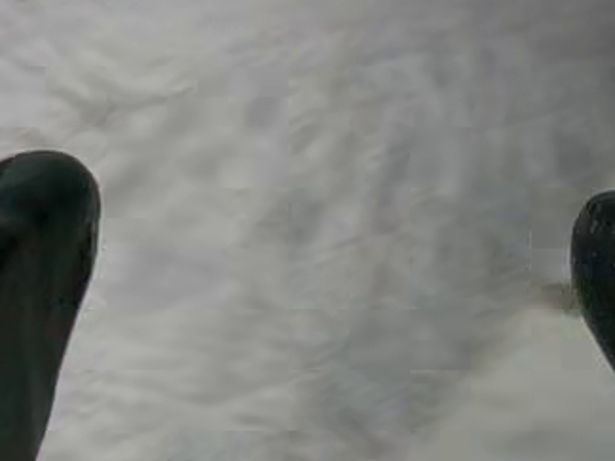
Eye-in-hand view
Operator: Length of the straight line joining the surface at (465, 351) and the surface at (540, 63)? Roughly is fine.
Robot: roughly 19 in
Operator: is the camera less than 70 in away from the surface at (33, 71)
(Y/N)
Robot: Y
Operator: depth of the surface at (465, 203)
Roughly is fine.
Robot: Approximately 26 in.
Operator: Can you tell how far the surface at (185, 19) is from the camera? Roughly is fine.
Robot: 39 in.
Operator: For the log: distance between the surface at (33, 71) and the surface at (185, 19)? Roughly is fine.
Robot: About 9 in.
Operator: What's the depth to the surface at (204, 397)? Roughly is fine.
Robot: It's roughly 19 in from the lens.
